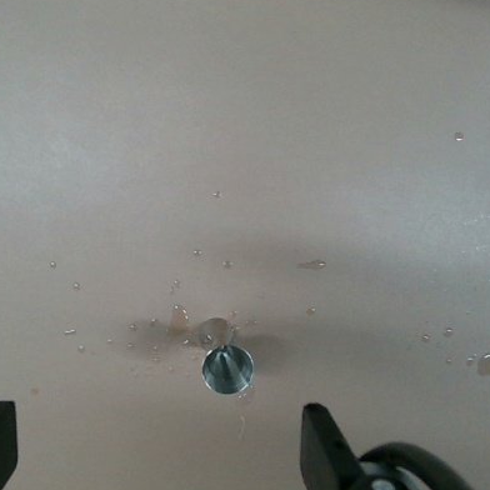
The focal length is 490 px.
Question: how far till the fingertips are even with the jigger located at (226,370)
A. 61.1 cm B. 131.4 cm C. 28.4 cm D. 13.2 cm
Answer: C.

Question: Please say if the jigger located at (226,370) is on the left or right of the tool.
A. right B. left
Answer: A.

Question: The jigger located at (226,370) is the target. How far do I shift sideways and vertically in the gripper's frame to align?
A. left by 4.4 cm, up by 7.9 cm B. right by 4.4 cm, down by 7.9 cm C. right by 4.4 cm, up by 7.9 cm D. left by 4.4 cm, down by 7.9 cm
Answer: B.

